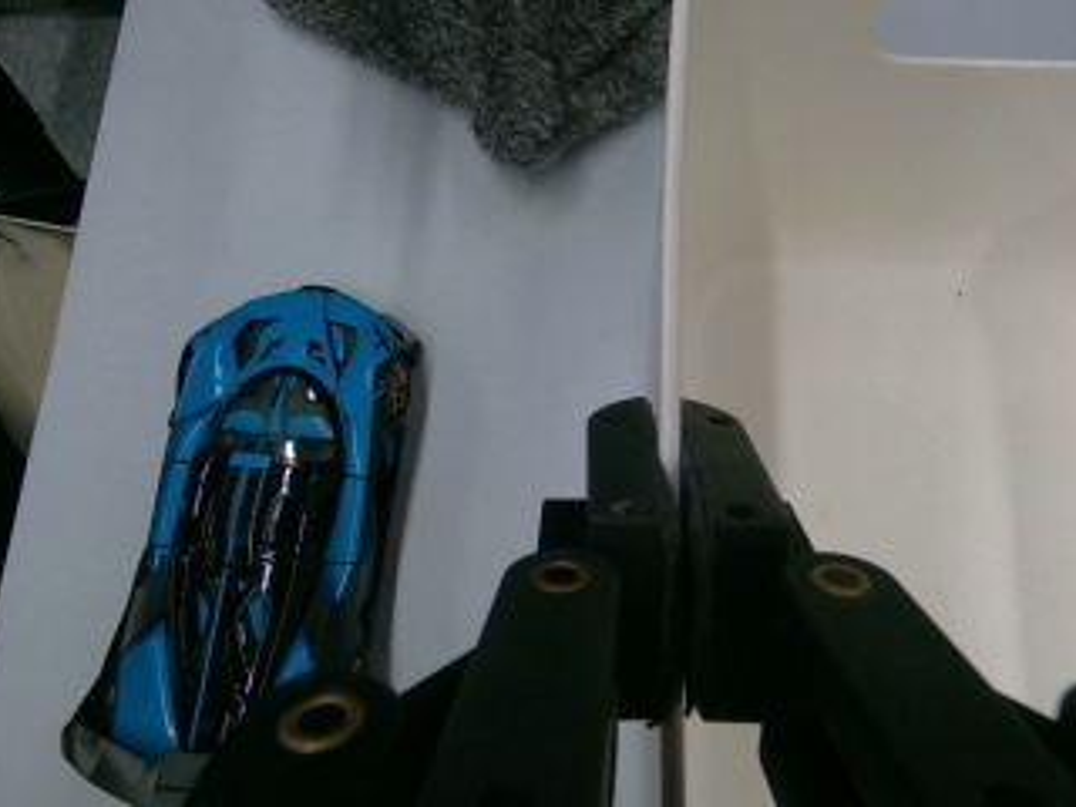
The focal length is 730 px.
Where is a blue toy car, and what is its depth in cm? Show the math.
Position in the image: (260, 563)
Edges: (152, 520), (376, 591)
Size in the image = √((376 − 152)² + (591 − 520)²) = 235 px
Physical size ≈ 6.7 cm
Depth = focal length × physical size ÷ size in the image = 730 × 6.7 ÷ 235 = 20.8 cm
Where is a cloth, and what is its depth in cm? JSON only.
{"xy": [11, 287], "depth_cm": 35.3}
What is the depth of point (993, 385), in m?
0.23
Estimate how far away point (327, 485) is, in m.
0.21
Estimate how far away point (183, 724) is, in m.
0.19
